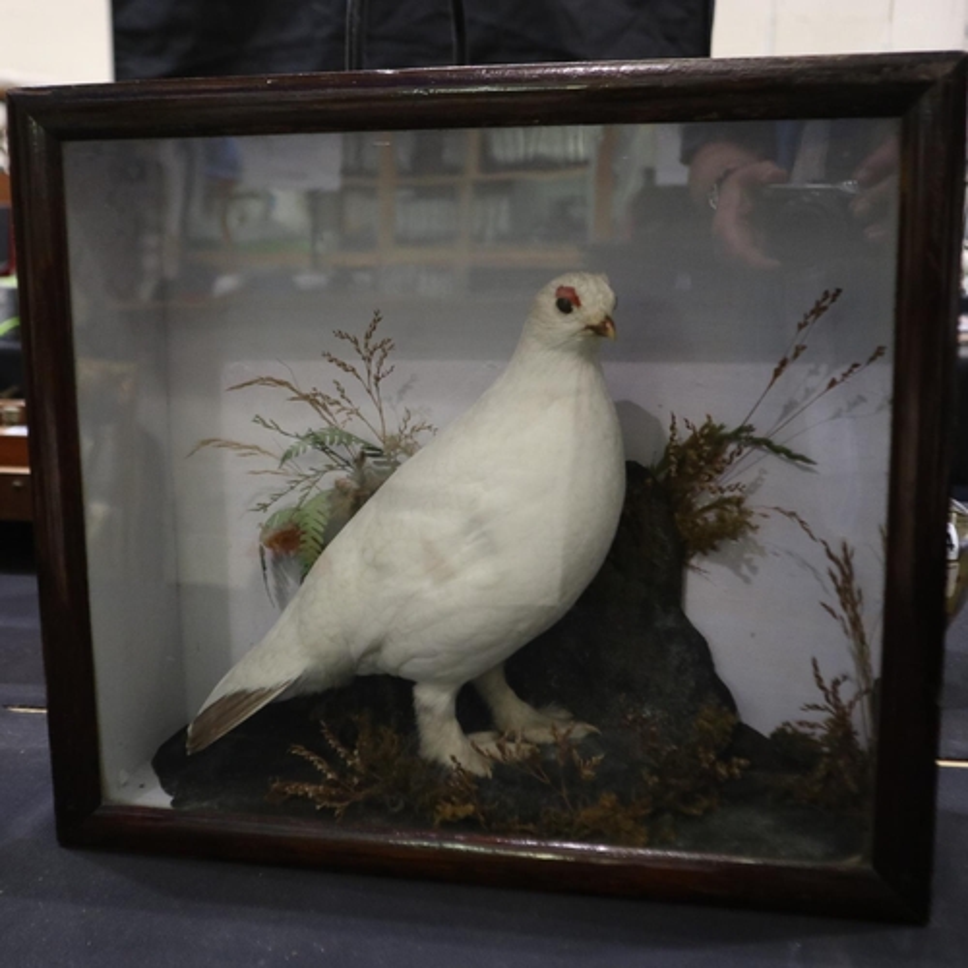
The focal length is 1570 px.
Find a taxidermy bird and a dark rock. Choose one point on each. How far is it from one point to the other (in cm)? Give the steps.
Taxidermy bird: at (463, 548), depth ≈ 77.6 cm
Dark rock: at (601, 690), depth ≈ 80.4 cm
Gap across the image ≈ 10.2 cm
Depth gap = 80.4 - 77.6 = 2.8 cm
Straight-line distance = √(gap across the image² + depth gap²) = √(10.2² + 2.8²) = 10.6 cm
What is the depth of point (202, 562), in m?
0.850
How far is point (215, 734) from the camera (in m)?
0.831
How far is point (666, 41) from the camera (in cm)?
82.6
